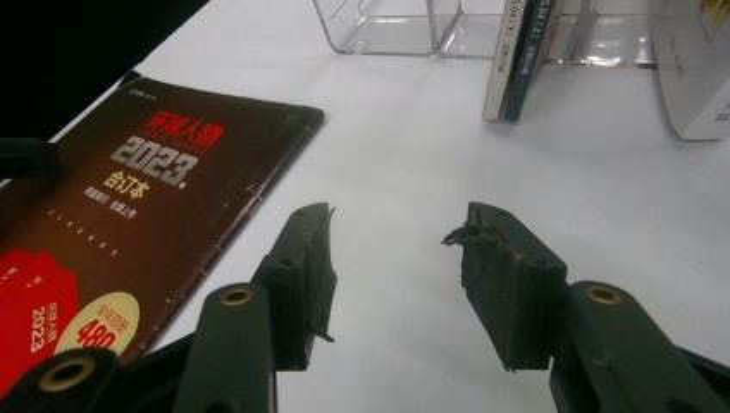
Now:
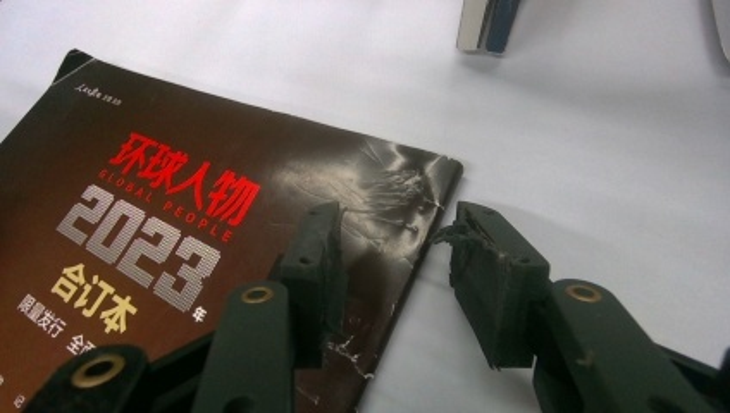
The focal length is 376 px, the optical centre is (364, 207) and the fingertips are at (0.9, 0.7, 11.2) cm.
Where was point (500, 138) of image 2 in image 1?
[515, 180]
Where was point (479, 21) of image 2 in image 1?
[499, 100]
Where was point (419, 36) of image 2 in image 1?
[453, 110]
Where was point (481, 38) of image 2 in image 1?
[500, 111]
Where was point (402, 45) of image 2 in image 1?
[440, 116]
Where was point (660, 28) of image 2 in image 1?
[629, 107]
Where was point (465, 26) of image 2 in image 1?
[489, 103]
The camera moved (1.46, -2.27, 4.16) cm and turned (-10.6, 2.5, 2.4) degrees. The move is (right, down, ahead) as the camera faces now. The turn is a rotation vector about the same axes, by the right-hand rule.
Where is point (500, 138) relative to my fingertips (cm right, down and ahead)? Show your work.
In image 1: (515, 180)
Lens distortion: small
Corrected for the turn = (515, 180) rotated by (10.6, -2.5, -2.4) degrees = (498, 103)
Parallax in y = 103 - 138 = -35 px
Pixels from centre = 103 - 207 = -104 px
Depth = (focal length * move down - pixels from centre * move ahead) / parallax = (376 * (-2.27) - (-104) * 4.16) / (-35) = (-853.52 - (-432.64)) / (-35) = -420.88 / (-35) = 12.0 cm
Right of the camera = (x - centre x) * depth / focal length = (500 - 364) * 12.0 / 376 = 4.3 cm
Down from the camera = (y - centre y) * depth / focal length = (138 - 207) * 12.0 / 376 = -2.2 cm
From the fingertips = (right, down, depth) - fingertips = (4.3, -2.2, 12.0) - (0.9, 0.7, 11.2) = (3.4, -2.9, 0.8) cm
Between the fingers? no
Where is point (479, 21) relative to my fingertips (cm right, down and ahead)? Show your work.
In image 1: (499, 100)
Lens distortion: small
Corrected for the turn = (499, 100) rotated by (10.6, -2.5, -2.4) degrees = (484, 16)
Parallax in x = 484 - 479 = 5 px, too small to triangulate
Depth: about 12.1 cm
Right of the camera = (x - centre x) * depth / focal length = (479 - 364) * 12.1 / 376 = 3.7 cm
Down from the camera = (y - centre y) * depth / focal length = (21 - 207) * 12.1 / 376 = -6.0 cm
From the fingertips = (right, down, depth) - fingertips = (3.7, -6.0, 12.1) - (0.9, 0.7, 11.2) = (2.8, -6.7, 0.9) cm
Between the fingers? no
